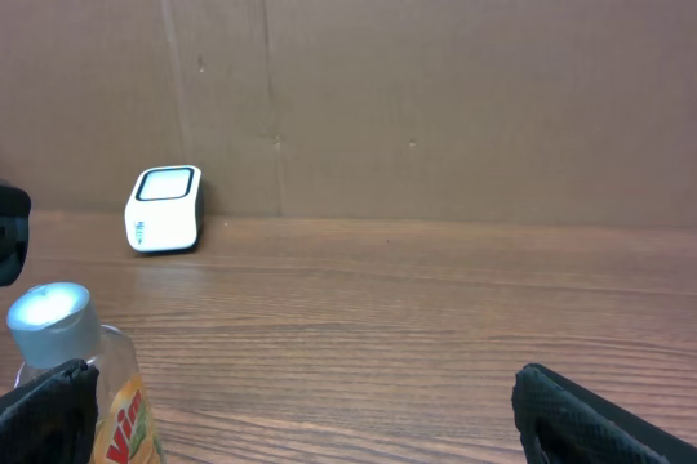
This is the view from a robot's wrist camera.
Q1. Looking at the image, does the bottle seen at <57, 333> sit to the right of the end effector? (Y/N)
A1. N

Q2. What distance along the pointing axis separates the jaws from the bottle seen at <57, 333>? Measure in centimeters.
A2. 6.3

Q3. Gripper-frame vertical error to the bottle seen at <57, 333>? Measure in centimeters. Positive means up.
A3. -3.7

